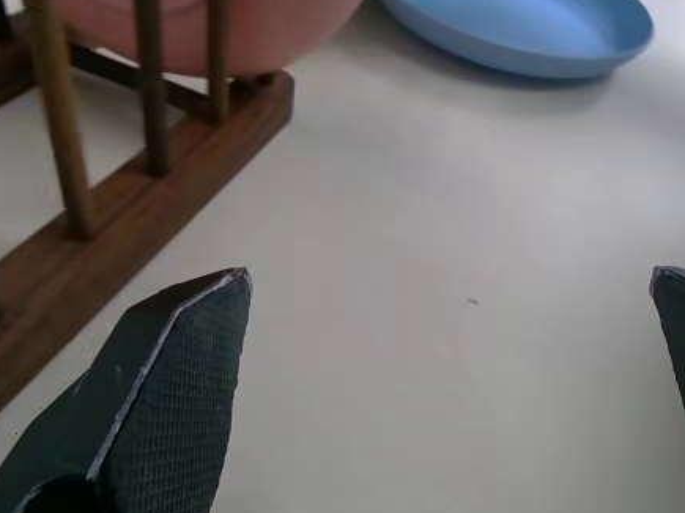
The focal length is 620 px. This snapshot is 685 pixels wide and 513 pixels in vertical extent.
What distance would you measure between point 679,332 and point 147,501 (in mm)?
76

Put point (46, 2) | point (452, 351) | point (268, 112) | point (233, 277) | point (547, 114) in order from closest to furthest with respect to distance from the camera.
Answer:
point (233, 277) < point (46, 2) < point (452, 351) < point (268, 112) < point (547, 114)

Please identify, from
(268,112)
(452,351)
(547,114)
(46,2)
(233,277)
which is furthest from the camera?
(547,114)

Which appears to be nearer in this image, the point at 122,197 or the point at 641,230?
the point at 122,197

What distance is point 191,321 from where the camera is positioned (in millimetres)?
81

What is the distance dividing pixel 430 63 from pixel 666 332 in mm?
283

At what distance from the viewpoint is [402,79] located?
332 millimetres

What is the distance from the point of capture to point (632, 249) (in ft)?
0.864

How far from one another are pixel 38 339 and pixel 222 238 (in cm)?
7.3

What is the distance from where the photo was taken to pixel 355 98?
31.2 cm

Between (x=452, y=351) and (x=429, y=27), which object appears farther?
(x=429, y=27)

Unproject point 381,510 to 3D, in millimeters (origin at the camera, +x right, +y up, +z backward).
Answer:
(11, -68, -169)

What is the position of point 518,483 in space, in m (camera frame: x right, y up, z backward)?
(0.051, -0.067, -0.179)

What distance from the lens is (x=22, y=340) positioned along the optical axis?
17.7 centimetres

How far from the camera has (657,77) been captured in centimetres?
38.8

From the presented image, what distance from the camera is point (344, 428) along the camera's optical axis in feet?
0.606

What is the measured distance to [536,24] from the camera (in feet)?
1.348

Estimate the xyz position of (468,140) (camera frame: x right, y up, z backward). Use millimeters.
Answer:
(62, 57, -301)

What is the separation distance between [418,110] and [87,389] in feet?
0.885

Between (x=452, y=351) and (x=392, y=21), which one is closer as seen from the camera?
(x=452, y=351)

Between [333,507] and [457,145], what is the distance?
187 millimetres

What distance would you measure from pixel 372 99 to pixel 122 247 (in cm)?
16.0

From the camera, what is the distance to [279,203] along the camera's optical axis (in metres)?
0.251
